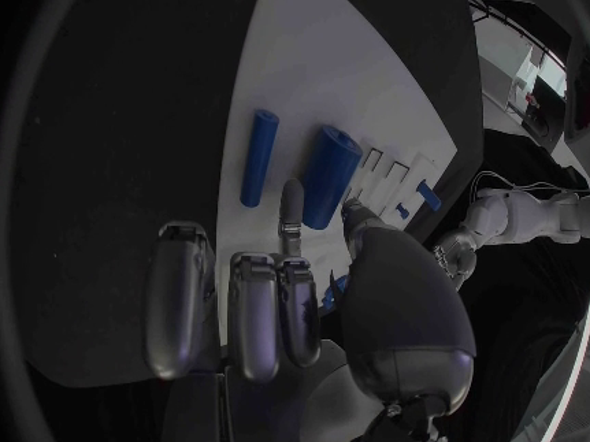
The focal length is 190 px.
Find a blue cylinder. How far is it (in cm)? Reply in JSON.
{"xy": [336, 159], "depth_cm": 11.2}
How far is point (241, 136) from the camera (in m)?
0.093
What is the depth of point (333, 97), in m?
0.107
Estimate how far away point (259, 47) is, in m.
0.068
